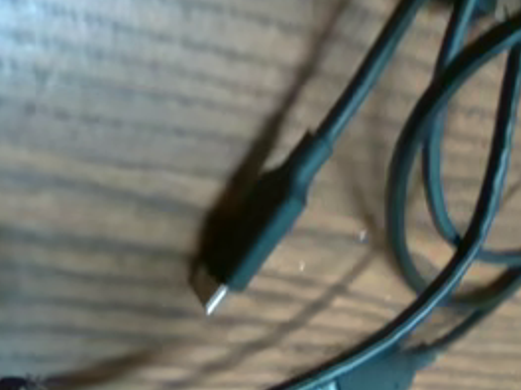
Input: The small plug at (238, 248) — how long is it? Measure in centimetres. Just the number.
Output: 4.2
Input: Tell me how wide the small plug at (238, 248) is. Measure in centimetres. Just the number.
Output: 1.0
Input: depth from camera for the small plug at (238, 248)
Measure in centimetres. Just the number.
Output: 12.9
